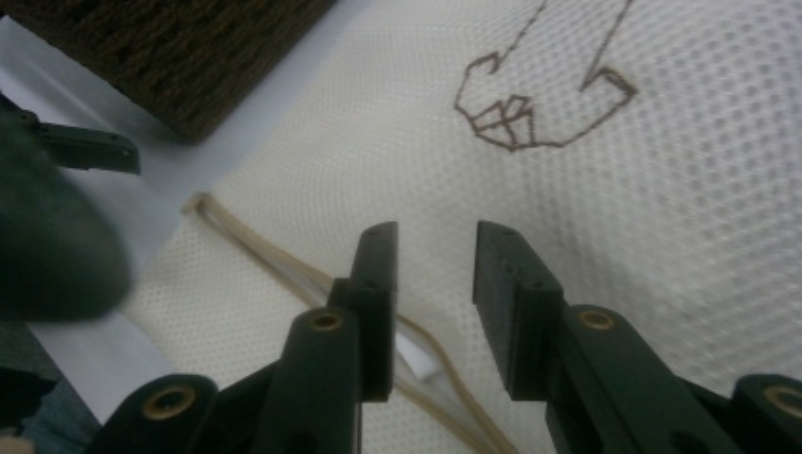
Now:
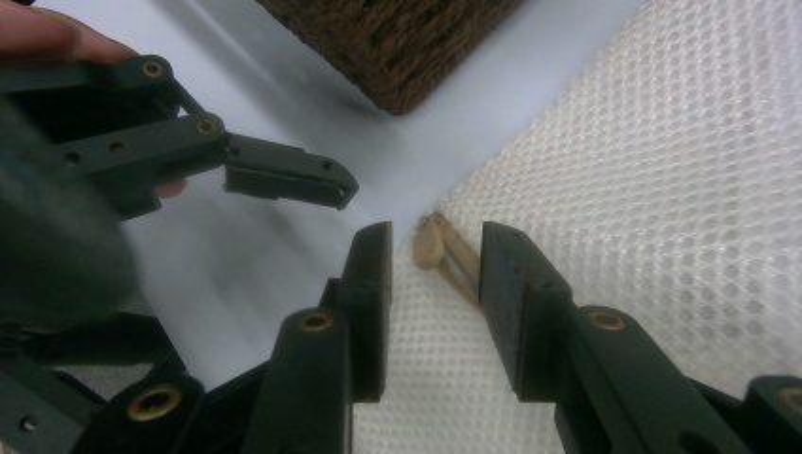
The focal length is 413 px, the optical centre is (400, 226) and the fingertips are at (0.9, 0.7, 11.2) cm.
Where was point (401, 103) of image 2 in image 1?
[192, 132]
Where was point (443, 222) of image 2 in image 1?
[214, 202]
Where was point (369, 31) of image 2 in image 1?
[151, 84]
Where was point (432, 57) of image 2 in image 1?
[206, 103]
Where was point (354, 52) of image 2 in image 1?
[141, 98]
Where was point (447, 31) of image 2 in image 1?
[211, 85]
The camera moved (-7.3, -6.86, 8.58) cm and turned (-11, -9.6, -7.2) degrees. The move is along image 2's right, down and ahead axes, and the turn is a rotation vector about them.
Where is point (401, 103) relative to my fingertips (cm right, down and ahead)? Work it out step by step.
Match in image 1: (192, 132)
Lens distortion: small
With the camera's turn undone = (192, 132) rotated by (11, 9.6, 7.2) degrees = (280, 31)
Disparity in x = 280 - 401 = -121 px
Pixels from centre = 280 - 400 = -120 px
Depth = (focal length * move right - pixels from centre * move ahead) / disparity = (413 * (-7.3) - (-120) * 8.58) / (-121) = (-3014.9 - (-1029.6)) / (-121) = -1985.3 / (-121) = 16.4 cm
Right of the camera = (x - centre x) * depth / focal length = (401 - 400) * 16.4 / 413 = 0.0 cm
Down from the camera = (y - centre y) * depth / focal length = (103 - 226) * 16.4 / 413 = -4.9 cm
From the fingertips = (right, down, depth) - fingertips = (0.0, -4.9, 16.4) - (0.9, 0.7, 11.2) = (-0.9, -5.6, 5.2) cm
Between the fingers? no
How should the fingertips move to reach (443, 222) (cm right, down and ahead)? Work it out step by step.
Match in image 1: (214, 202)
Lens distortion: small
With the camera's turn undone = (214, 202) rotated by (11, 9.6, 7.2) degrees = (296, 106)
Disparity in x = 296 - 443 = -147 px
Pixels from centre = 296 - 400 = -104 px
Depth = (focal length * move right - pixels from centre * move ahead) / disparity = (413 * (-7.3) - (-104) * 8.58) / (-147) = (-3014.9 - (-892.32)) / (-147) = -2122.58 / (-147) = 14.4 cm
Right of the camera = (x - centre x) * depth / focal length = (443 - 400) * 14.4 / 413 = 1.5 cm
Down from the camera = (y - centre y) * depth / focal length = (222 - 226) * 14.4 / 413 = -0.1 cm
From the fingertips = (right, down, depth) - fingertips = (1.5, -0.1, 14.4) - (0.9, 0.7, 11.2) = (0.6, -0.8, 3.2) cm
Between the fingers? no
